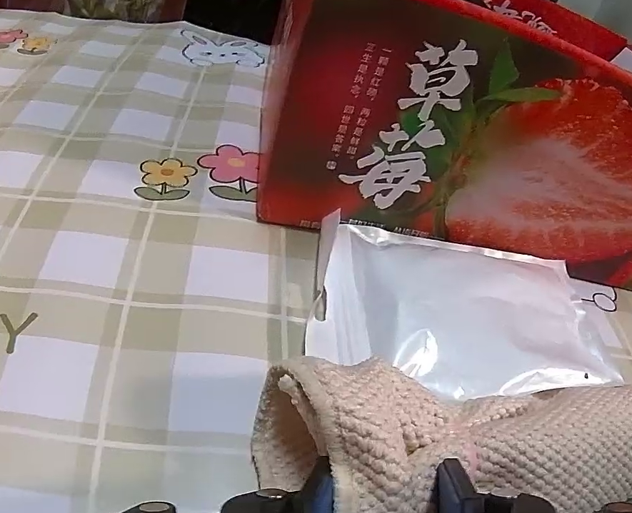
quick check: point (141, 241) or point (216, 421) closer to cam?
point (216, 421)

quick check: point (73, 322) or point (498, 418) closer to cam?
point (498, 418)

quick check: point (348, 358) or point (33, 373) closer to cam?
point (33, 373)

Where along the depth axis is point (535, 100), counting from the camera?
~223 mm

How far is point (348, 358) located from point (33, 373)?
~121 mm

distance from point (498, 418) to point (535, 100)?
~144 mm

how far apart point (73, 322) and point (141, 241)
~55 mm

